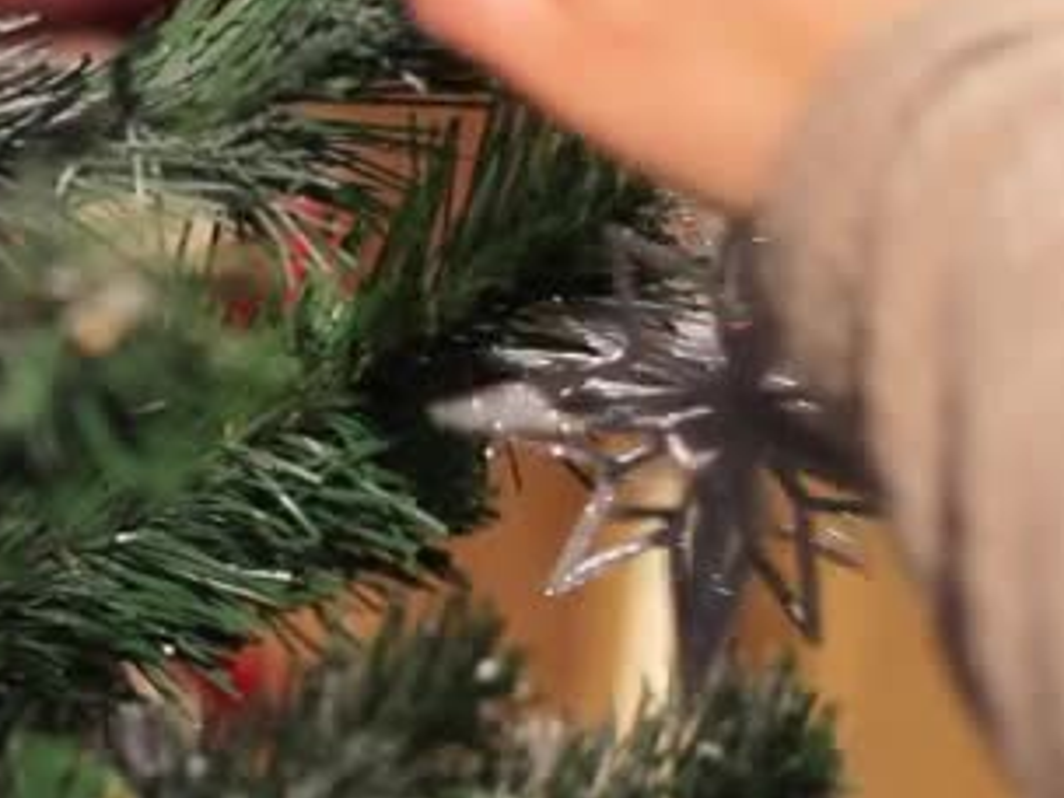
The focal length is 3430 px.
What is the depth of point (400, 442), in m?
0.804
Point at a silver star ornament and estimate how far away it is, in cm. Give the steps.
Pixel: (684, 435)
Opposite edges: (586, 302), (813, 638)
Apparent size = √((813 - 586)² + (638 - 302)²) = 405 px
Actual size ≈ 9.0 cm
Depth = focal length · actual size / apparent size = 3430 · 9.0 / 405 = 76.2 cm
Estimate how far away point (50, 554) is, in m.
0.779
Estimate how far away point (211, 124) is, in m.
0.784
